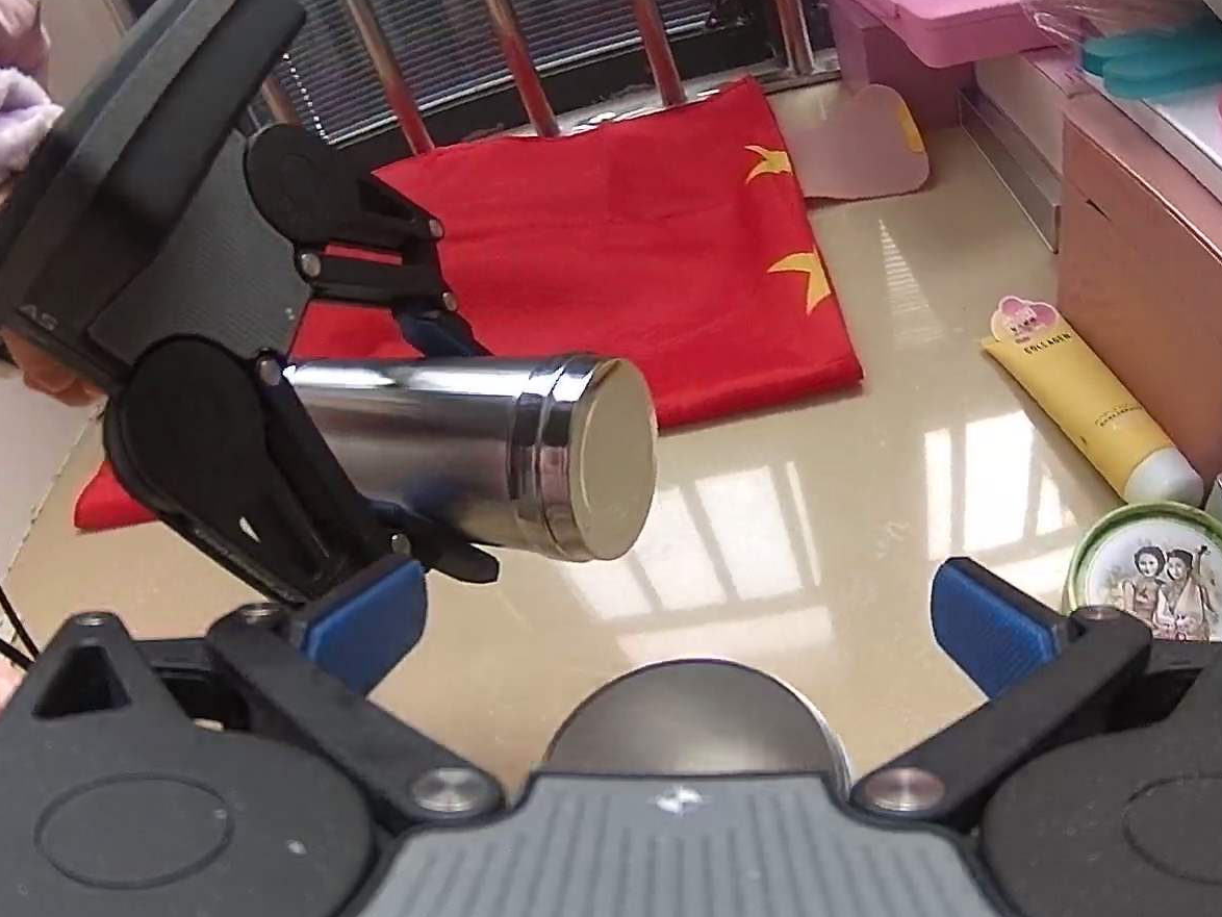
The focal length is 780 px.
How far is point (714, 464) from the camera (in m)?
0.392
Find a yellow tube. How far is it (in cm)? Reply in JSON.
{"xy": [1096, 410], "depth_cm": 32.2}
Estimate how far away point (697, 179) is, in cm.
58.0
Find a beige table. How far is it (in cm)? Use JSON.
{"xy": [784, 514], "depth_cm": 35.8}
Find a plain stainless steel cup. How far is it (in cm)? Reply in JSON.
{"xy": [513, 452], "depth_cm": 20.5}
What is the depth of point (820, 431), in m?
0.389
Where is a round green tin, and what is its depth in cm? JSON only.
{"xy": [1164, 571], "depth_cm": 24.2}
